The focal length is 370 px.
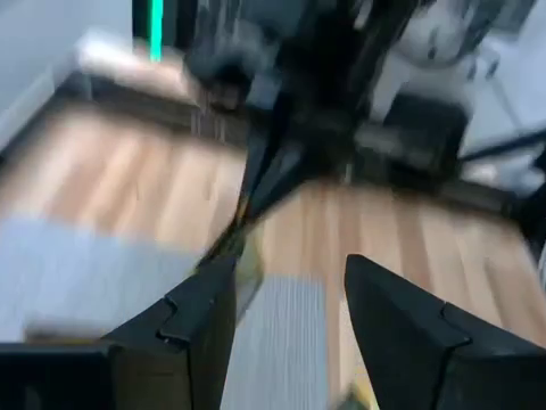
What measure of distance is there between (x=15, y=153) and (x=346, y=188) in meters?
0.425

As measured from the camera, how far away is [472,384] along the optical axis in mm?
54

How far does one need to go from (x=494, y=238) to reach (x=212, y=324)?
598 mm

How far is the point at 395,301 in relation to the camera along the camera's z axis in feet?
0.250

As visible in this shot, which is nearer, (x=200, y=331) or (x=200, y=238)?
(x=200, y=331)

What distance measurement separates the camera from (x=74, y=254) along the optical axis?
1.199 feet

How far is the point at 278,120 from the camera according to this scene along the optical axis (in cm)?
22.1

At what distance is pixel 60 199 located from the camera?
0.399 metres

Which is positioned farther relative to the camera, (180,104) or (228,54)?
(180,104)

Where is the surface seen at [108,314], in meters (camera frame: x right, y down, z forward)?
(-0.154, 0.103, 0.339)

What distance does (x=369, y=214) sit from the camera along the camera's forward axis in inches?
20.36

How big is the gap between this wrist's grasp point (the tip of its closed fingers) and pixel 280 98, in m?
0.138

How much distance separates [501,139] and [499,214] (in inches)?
6.21

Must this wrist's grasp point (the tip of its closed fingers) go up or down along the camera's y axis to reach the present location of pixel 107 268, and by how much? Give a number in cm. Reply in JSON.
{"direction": "down", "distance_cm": 4.3}

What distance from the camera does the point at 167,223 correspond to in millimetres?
418

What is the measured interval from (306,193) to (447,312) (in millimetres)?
441

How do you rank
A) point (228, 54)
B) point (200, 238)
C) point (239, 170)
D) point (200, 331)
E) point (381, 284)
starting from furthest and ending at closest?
point (239, 170) > point (200, 238) > point (228, 54) > point (381, 284) > point (200, 331)

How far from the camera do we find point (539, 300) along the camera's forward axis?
50.3 cm

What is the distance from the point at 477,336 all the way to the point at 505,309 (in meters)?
0.505

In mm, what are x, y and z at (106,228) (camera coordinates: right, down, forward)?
(-180, 25, 393)

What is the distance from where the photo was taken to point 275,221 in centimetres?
46.4

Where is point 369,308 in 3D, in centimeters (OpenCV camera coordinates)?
(2.3, 2.5, 8.9)

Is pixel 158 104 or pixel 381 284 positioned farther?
pixel 158 104

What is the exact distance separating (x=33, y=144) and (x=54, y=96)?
0.312 feet

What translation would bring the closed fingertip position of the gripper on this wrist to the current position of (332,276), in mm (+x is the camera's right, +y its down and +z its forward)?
(62, 64, 327)

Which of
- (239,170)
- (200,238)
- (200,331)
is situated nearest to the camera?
(200,331)

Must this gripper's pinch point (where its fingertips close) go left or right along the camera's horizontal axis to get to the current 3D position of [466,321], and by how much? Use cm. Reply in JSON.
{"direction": "right", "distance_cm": 2.7}
